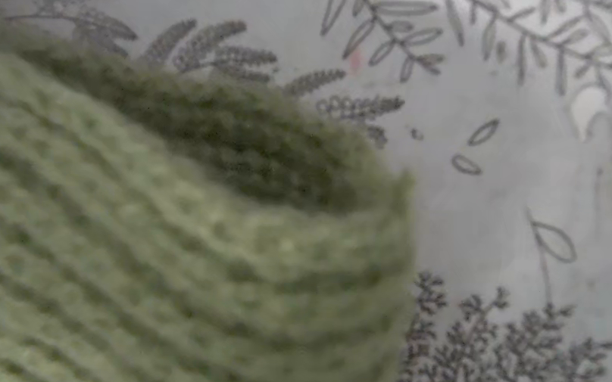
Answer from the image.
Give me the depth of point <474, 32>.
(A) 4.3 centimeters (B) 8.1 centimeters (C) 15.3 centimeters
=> (B)
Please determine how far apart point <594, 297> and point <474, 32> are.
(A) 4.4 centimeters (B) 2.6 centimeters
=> (A)
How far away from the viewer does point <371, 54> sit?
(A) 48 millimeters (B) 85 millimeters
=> (B)
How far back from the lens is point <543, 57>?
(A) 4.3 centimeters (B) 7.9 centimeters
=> (B)
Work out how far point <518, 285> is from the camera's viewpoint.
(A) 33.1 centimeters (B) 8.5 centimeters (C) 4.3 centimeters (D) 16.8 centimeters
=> (B)
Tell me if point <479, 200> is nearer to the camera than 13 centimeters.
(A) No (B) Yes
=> (B)
